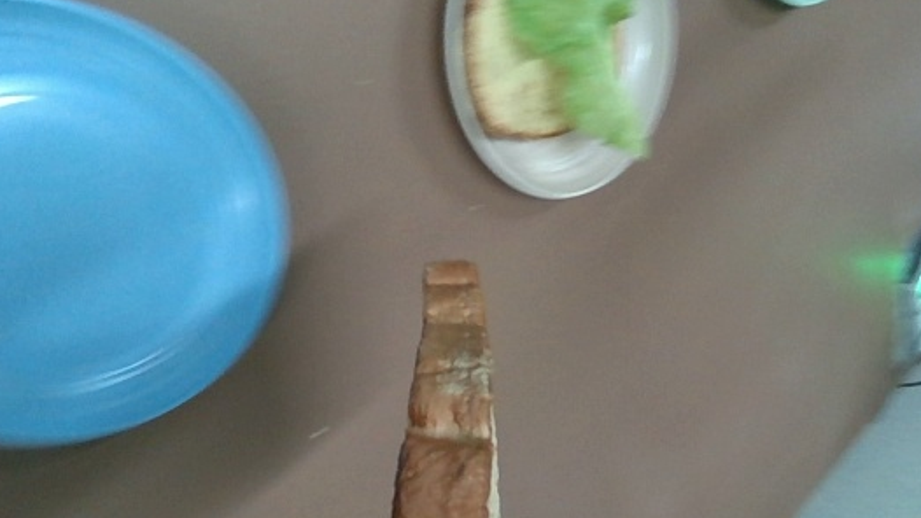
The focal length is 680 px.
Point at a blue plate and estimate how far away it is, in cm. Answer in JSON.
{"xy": [112, 226], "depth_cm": 33.1}
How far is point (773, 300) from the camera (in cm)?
75.3
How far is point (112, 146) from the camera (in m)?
0.321
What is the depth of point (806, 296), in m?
0.800
